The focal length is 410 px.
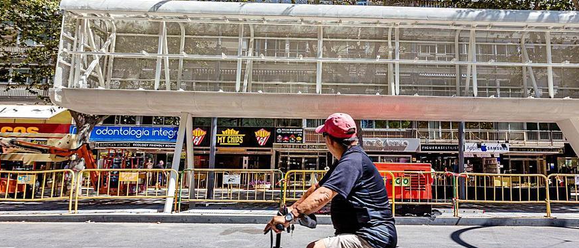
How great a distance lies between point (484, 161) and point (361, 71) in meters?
20.6

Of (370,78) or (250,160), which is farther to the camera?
(250,160)

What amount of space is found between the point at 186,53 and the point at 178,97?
1537 millimetres

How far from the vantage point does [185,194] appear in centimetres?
1455

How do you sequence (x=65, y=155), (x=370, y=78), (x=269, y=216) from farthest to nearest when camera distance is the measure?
(x=65, y=155) > (x=370, y=78) > (x=269, y=216)

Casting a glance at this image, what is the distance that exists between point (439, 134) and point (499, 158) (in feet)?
14.9

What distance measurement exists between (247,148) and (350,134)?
24.4m

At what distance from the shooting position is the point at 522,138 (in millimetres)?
26409

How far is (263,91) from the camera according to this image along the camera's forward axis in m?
11.3

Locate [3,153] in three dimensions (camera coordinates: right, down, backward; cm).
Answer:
(-1022, 105, -1640)

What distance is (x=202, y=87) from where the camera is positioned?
1153 cm

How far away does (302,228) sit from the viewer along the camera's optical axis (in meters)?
8.28

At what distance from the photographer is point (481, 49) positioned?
11.0 metres

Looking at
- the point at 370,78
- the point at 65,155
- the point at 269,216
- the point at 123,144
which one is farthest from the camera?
the point at 123,144

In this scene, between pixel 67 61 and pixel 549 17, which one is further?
pixel 67 61

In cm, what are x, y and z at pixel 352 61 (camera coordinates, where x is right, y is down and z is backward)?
(164, -163, -1058)

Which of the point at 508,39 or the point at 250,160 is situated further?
the point at 250,160

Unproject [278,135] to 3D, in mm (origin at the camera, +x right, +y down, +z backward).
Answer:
(-649, 719, -26829)

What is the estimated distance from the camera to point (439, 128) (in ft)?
88.9

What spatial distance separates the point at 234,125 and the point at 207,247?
2134 cm

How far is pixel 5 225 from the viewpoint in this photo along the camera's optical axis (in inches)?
362

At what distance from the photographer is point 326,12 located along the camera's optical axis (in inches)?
402

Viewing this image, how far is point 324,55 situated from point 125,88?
5434 mm
